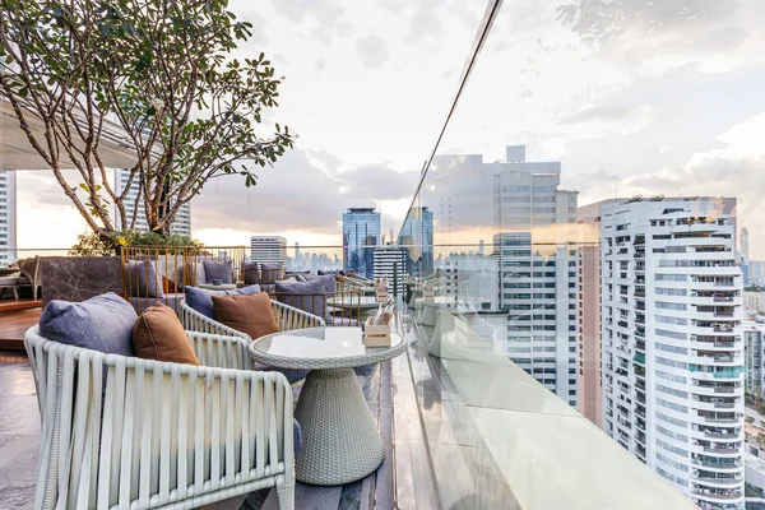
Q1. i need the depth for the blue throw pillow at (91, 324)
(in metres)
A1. 2.20 m.

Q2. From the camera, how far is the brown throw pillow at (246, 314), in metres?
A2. 3.51 m.

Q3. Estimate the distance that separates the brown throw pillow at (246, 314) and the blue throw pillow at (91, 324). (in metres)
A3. 1.36 m.

